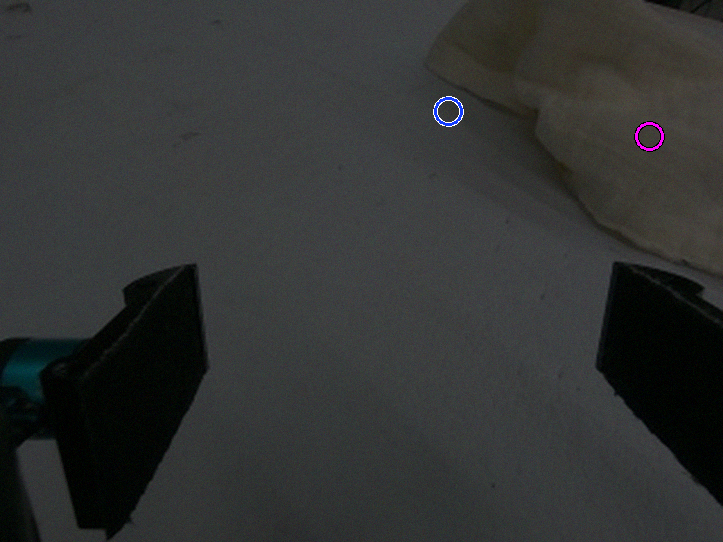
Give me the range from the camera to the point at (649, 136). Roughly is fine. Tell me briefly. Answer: Estimated at 20 cm.
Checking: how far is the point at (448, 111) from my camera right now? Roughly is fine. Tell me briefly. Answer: 27 cm, roughly.
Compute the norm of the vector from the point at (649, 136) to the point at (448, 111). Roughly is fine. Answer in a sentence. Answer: It's about 10 cm.
